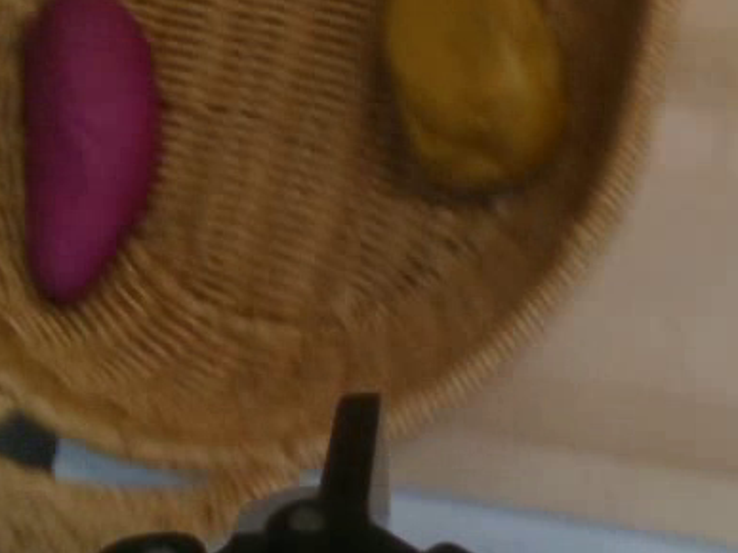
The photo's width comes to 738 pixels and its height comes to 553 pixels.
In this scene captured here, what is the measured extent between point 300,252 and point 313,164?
0.109 feet

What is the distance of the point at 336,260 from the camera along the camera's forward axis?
1.381 feet

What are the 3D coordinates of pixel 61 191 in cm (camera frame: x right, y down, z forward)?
(-10.5, -2.9, 40.2)

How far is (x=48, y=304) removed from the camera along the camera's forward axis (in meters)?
0.42

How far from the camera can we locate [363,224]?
1.377ft

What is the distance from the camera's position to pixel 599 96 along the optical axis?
1.226 feet

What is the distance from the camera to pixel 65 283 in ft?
1.34

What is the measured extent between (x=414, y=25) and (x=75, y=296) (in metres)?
0.15

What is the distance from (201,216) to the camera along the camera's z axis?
43.5 centimetres

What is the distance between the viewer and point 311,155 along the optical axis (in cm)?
42.9

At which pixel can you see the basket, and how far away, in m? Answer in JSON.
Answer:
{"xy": [271, 340], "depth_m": 0.420}

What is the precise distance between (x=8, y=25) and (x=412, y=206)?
16.5 cm

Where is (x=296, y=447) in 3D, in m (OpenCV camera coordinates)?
(-0.023, 0.053, 0.365)

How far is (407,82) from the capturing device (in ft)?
1.21

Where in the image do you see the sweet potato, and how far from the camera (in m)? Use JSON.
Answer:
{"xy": [86, 136], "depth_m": 0.402}
